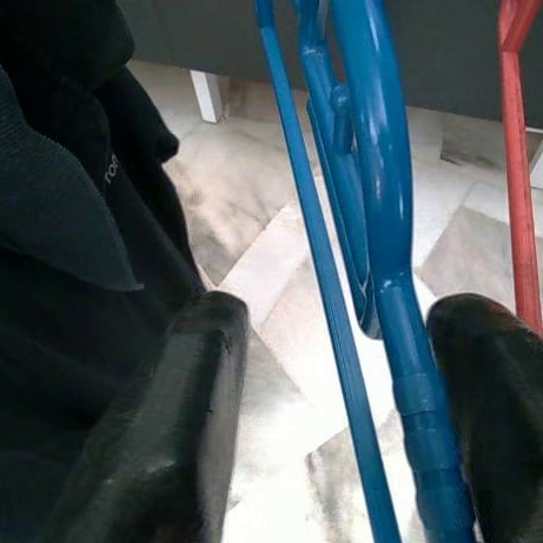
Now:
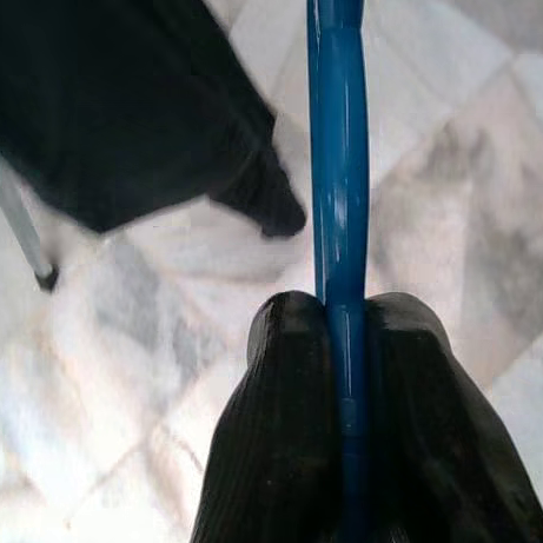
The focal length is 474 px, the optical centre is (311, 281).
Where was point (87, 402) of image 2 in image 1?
out of view
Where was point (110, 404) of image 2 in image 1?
out of view
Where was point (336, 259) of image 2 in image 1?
moved
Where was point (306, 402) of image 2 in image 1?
on the gripper
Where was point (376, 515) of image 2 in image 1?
on the gripper
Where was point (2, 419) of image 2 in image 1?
out of view
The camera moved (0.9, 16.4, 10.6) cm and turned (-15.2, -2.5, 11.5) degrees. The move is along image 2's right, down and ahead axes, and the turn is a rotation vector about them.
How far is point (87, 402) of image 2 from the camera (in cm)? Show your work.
Match in image 1: out of view, so can't triangulate
Depth ≈ 69.2 cm
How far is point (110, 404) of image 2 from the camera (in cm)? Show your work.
Match in image 1: out of view, so can't triangulate
Depth ≈ 68.7 cm
